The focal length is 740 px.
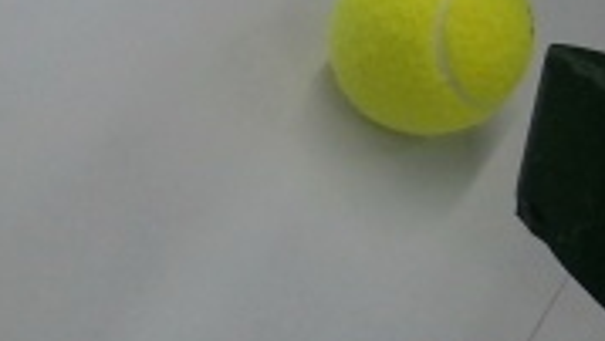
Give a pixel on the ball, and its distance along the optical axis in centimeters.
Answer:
(434,35), 22.9 centimeters

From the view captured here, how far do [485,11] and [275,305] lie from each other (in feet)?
0.36

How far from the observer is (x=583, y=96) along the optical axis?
0.10 m

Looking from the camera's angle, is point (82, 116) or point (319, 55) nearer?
point (82, 116)

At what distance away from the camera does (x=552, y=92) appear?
0.329 ft

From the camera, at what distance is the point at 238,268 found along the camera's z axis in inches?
9.18

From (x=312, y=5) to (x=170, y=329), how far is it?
149mm

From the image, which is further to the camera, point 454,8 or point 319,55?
point 319,55

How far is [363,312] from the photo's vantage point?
23.7 centimetres

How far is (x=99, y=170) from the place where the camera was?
238 mm

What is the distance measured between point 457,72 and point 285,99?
0.07 m

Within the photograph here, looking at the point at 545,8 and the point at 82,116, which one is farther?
the point at 545,8

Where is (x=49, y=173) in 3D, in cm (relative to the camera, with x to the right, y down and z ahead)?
(-8.4, 0.1, 23.3)

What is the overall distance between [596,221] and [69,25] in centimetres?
22.0

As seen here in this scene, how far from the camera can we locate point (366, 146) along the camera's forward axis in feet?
0.89

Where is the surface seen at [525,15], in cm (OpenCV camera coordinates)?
(7.0, -5.0, 24.5)

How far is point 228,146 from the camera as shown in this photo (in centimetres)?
25.6

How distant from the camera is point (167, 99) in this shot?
0.854 ft
